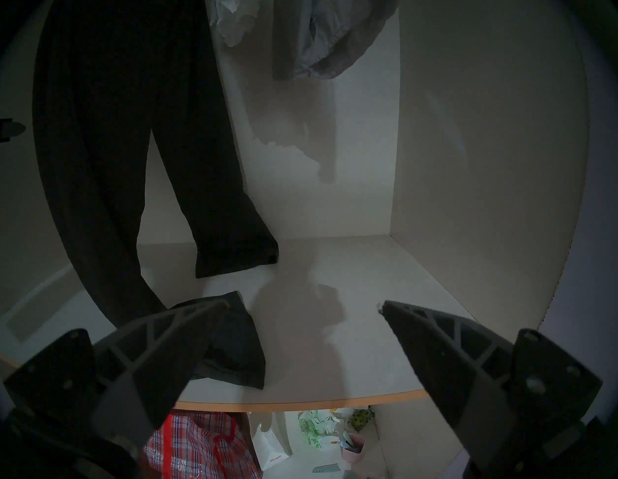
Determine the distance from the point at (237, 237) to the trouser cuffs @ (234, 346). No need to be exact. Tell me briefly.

distance from the point at (237, 237) to the trouser cuffs @ (234, 346) is roughly 13 inches

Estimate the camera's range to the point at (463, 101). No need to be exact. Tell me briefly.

In camera coordinates, the point at (463, 101) has a depth of 14 inches.

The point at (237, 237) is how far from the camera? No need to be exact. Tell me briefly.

The z-distance from the camera to the point at (237, 237) is 24 inches.

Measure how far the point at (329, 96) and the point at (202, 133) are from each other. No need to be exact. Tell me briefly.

As the crow flies, the point at (329, 96) to the point at (202, 133) is 13 inches.

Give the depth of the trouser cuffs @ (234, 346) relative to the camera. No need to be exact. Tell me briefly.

The trouser cuffs @ (234, 346) sits 13 inches from the camera.

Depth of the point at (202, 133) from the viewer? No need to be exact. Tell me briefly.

Seen from the camera, the point at (202, 133) lies at a depth of 19 inches.

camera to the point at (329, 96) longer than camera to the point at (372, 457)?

no

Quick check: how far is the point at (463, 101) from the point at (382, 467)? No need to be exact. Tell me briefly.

distance from the point at (463, 101) to the point at (382, 467) is roughly 42 inches

